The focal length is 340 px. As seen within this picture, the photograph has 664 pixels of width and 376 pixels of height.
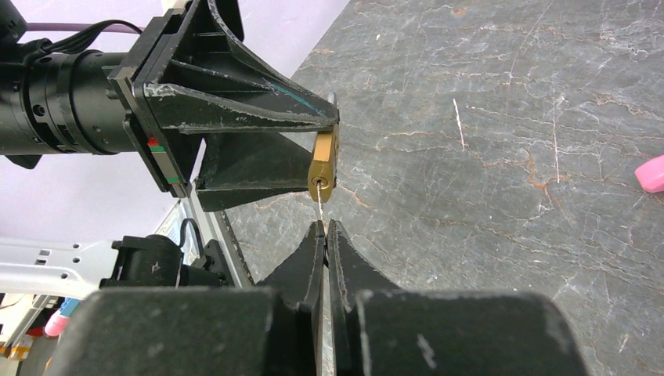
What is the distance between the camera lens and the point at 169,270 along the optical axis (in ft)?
1.327

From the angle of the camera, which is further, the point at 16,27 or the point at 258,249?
the point at 258,249

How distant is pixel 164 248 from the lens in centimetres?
41.2

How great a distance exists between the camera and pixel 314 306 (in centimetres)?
6.1

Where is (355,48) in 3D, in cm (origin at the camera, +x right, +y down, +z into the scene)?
(3.9, -22.3, 53.2)

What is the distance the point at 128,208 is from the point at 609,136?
0.760 meters

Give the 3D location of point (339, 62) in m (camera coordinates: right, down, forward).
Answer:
(0.015, -0.205, 0.545)

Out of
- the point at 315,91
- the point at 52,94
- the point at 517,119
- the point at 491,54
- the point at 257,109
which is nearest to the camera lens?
the point at 257,109

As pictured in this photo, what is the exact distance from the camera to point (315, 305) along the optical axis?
63mm

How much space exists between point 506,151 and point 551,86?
71 mm

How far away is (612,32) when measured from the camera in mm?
287

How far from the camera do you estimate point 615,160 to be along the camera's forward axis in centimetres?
24.8

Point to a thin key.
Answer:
[320,207]

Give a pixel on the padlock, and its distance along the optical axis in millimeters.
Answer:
[322, 166], 154 millimeters

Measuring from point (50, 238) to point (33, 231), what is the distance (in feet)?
0.099

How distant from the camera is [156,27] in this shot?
18.0 cm

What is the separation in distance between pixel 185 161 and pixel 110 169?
1.842 ft

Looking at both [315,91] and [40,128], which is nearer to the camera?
[40,128]

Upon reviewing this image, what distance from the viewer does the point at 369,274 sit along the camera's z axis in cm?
8.8
